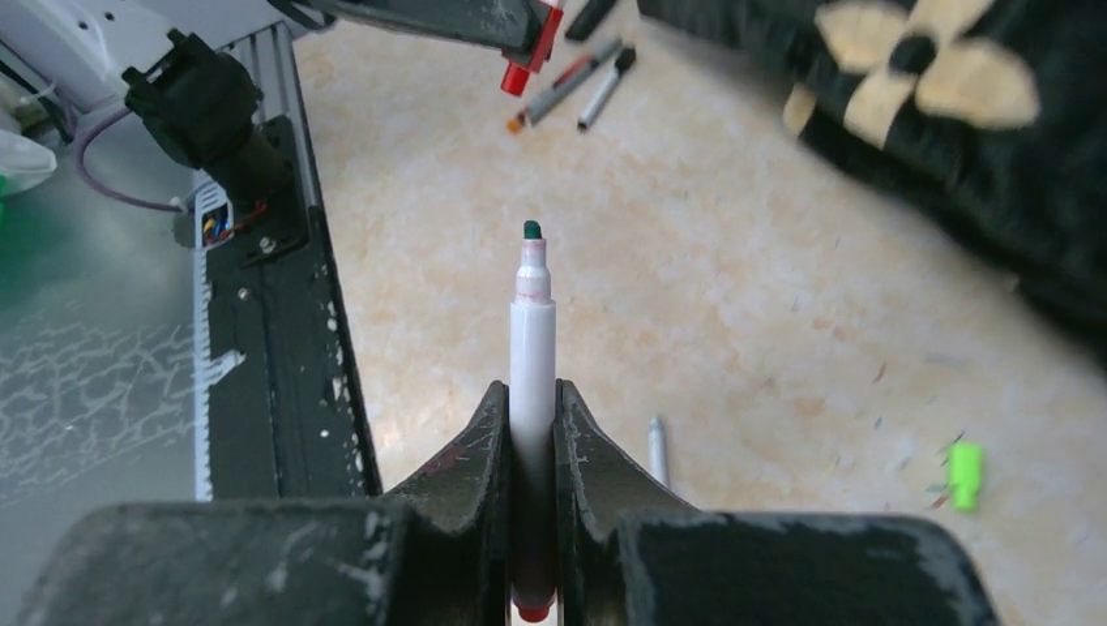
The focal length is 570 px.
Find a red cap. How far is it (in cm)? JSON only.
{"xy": [513, 84], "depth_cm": 20.7}
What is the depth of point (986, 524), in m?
0.30
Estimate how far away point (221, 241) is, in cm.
53.8
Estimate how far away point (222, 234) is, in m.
0.54
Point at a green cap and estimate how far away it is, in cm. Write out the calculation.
Position in the image: (966, 453)
Edge pixels: (965, 441), (965, 510)
Span in the image = 510 - 441 = 69 px
Physical span ≈ 3.7 cm
Depth = focal length * physical span / span in the image = 570 * 3.7 / 69 = 30.6 cm
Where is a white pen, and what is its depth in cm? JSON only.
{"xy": [531, 385], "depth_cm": 11.2}
